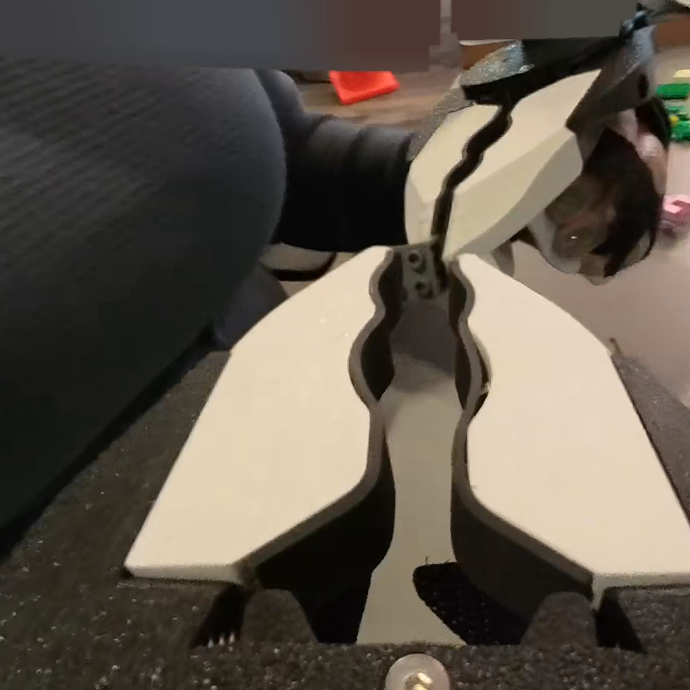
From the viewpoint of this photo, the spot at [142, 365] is 24.0 cm away.
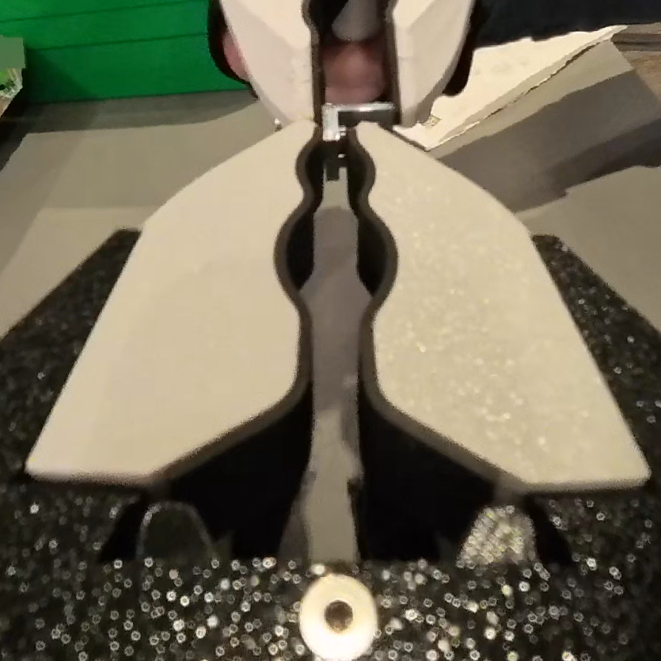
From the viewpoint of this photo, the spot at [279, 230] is 9.5 cm away.
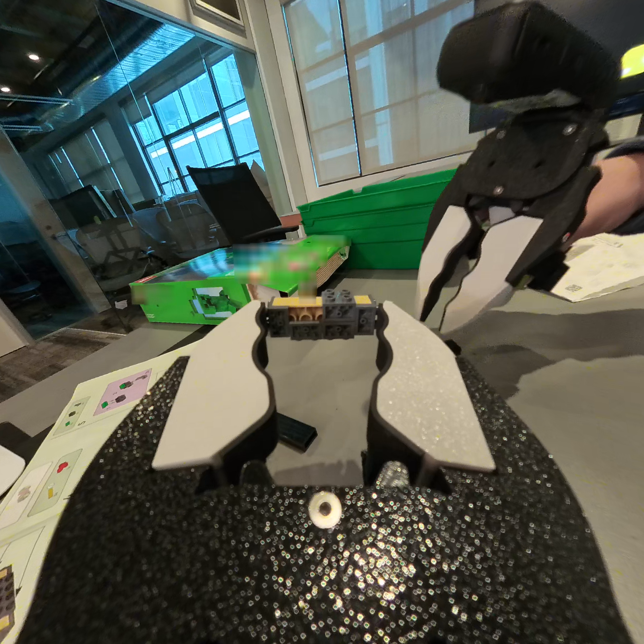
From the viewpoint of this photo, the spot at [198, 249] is 341.6 cm away.
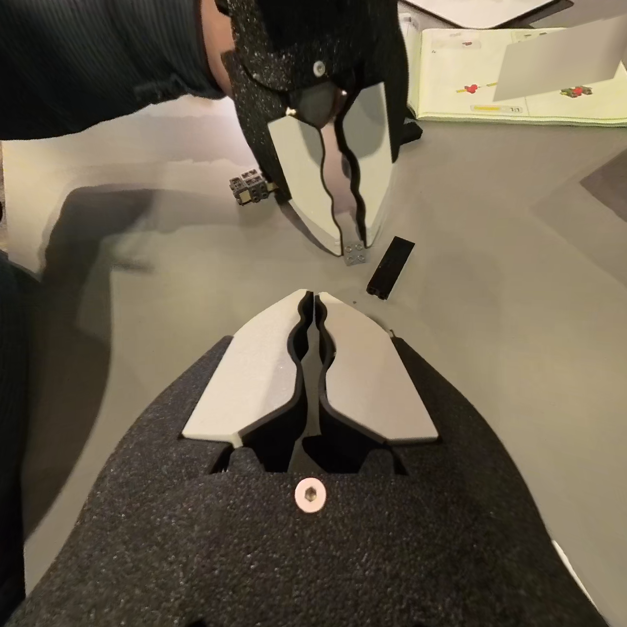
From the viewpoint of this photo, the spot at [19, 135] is 21.3 cm away.
